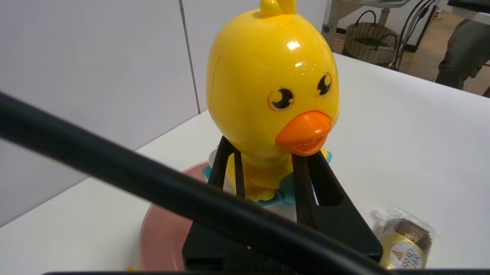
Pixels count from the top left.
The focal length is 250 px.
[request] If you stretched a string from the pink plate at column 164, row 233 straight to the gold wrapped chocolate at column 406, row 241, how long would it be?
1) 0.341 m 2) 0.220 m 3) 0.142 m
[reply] 2
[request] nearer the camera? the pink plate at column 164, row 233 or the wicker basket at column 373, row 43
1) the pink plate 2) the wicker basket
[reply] 1
